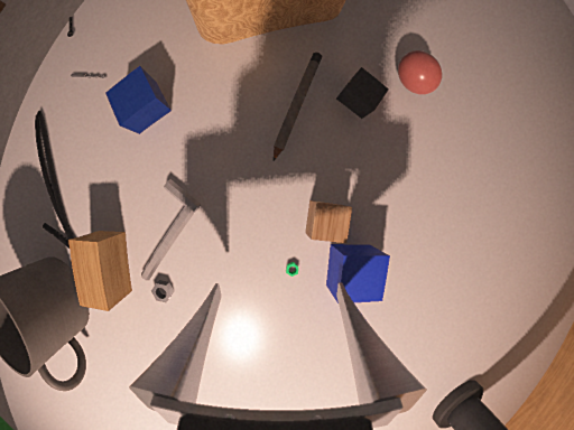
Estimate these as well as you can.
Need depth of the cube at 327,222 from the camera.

approximately 17.2 centimetres

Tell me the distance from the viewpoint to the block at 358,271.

approximately 16.7 centimetres

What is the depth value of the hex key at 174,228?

approximately 17.9 centimetres

